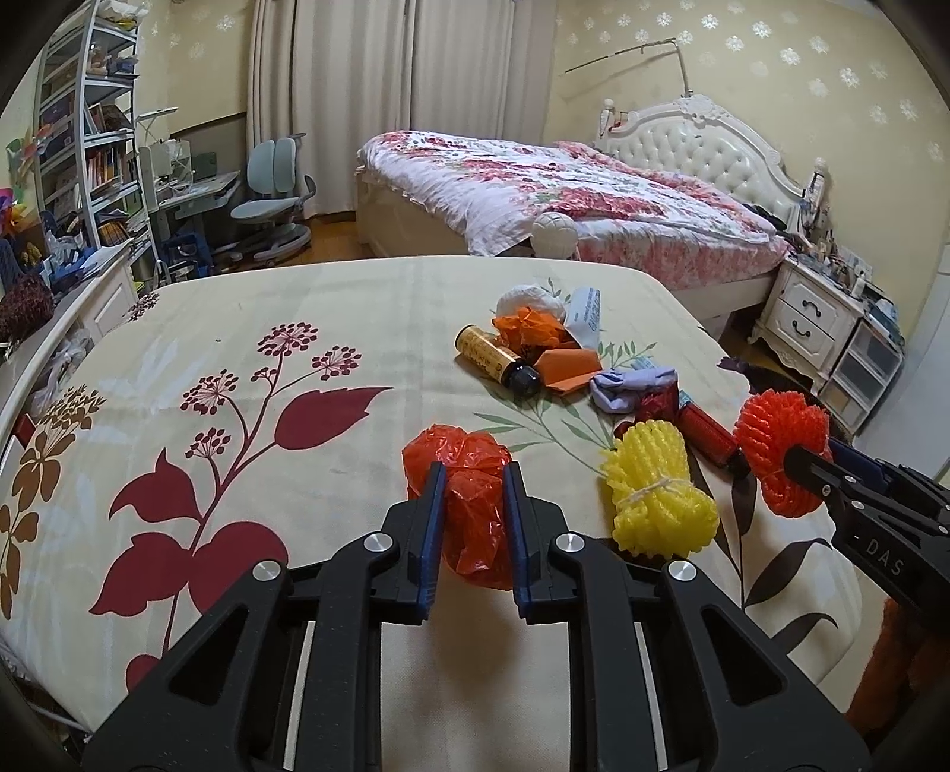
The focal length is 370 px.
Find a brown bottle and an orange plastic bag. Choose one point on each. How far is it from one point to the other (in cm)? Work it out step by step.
Brown bottle: at (480, 347), depth ~ 26.6 cm
Orange plastic bag: at (473, 543), depth ~ 10.7 cm
Difference across the image ~ 7.6 cm
Depth difference = 26.6 - 10.7 = 15.9 cm
Distance = sqrt(difference across the image**2 + depth difference**2) = sqrt(7.6**2 + 15.9**2) = 17.6 cm
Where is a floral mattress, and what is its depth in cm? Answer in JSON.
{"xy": [671, 226], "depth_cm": 87.9}
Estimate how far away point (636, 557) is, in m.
0.167
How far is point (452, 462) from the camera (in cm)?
12.8
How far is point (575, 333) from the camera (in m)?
0.288
